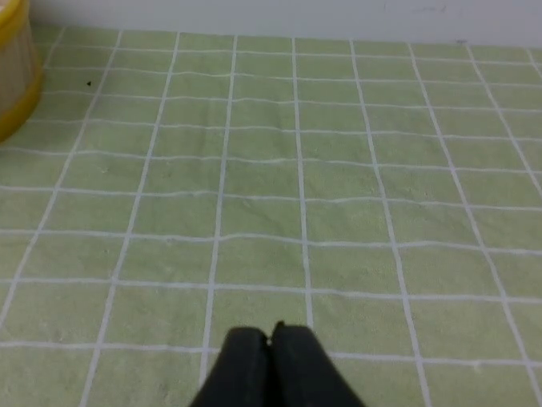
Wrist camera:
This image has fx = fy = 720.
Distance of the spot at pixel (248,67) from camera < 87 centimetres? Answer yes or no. yes
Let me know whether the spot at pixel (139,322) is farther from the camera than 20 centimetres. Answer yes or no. yes
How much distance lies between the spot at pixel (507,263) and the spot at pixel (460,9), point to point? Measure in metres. 0.28 metres
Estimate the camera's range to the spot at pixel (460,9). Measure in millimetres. 587 millimetres
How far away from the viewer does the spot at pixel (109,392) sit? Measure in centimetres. 30 centimetres
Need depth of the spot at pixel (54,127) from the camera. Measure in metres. 0.47 metres
